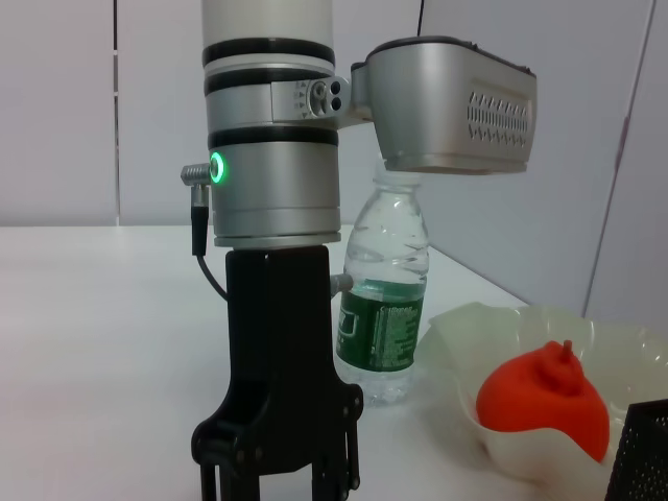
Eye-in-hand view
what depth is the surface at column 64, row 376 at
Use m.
0.454 metres
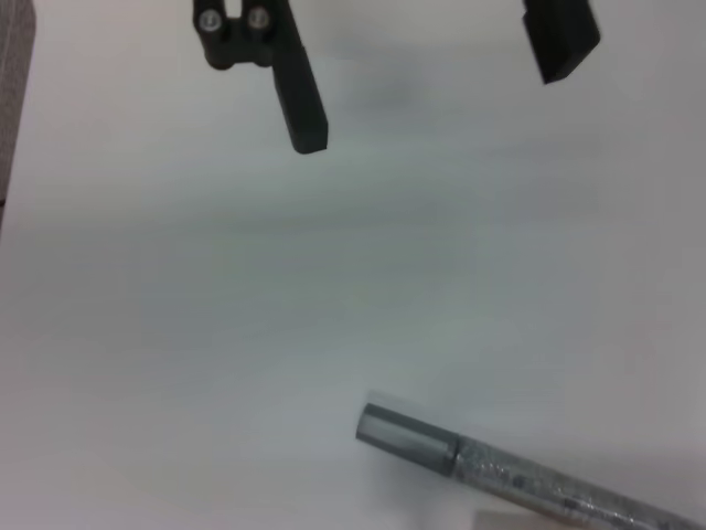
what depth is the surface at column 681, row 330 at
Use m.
0.229 metres
